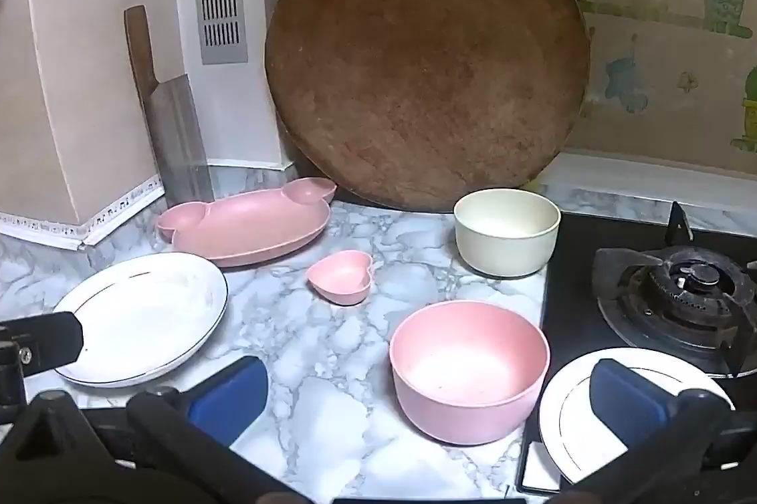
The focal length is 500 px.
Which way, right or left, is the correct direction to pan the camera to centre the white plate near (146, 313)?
Left
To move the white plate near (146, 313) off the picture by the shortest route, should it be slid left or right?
Left
